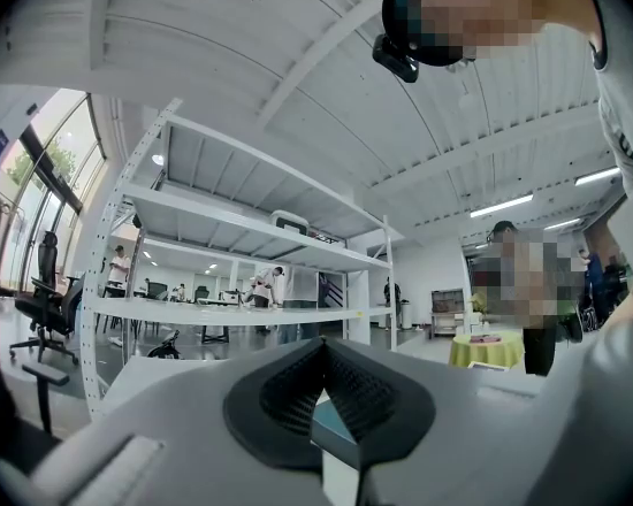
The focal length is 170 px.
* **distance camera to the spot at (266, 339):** 3.11 meters
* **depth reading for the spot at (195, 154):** 0.79 meters
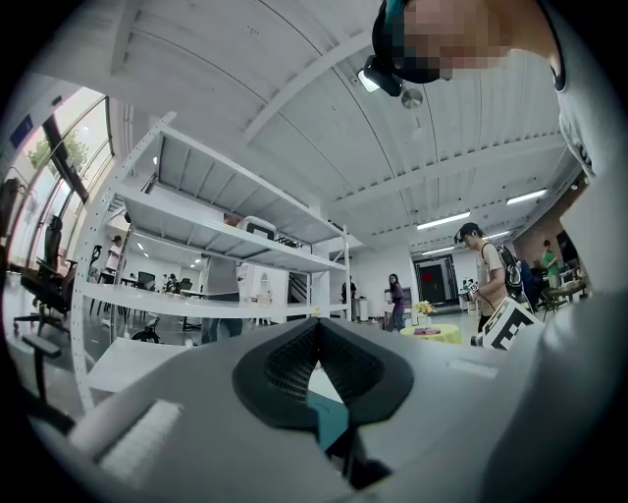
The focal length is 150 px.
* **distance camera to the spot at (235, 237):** 0.72 meters
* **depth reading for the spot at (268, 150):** 1.65 meters
